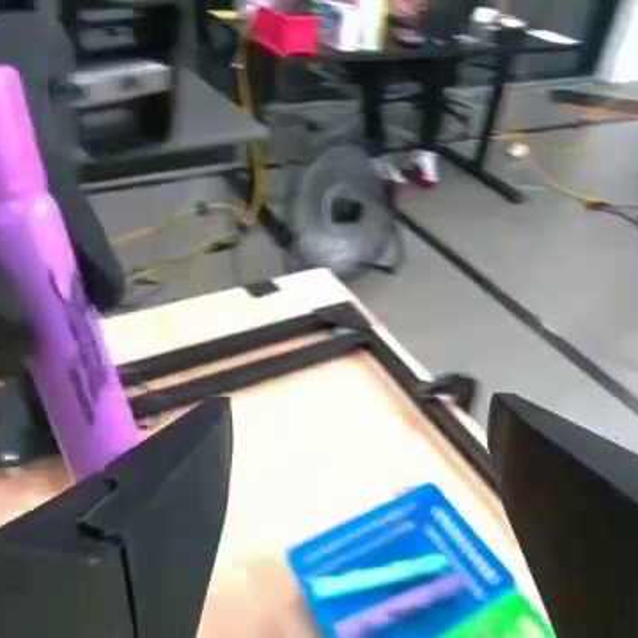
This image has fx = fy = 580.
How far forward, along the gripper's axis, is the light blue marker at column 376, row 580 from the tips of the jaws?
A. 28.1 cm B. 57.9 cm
A. 28.1 cm

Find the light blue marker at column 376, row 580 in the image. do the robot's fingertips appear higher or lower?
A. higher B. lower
A. higher

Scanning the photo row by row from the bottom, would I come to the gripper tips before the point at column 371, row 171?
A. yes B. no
A. yes

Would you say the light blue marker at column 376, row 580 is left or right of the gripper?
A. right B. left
A. right

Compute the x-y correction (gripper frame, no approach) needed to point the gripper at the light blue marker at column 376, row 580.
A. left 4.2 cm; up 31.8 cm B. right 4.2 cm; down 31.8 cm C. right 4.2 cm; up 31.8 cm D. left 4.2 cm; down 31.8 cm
B. right 4.2 cm; down 31.8 cm

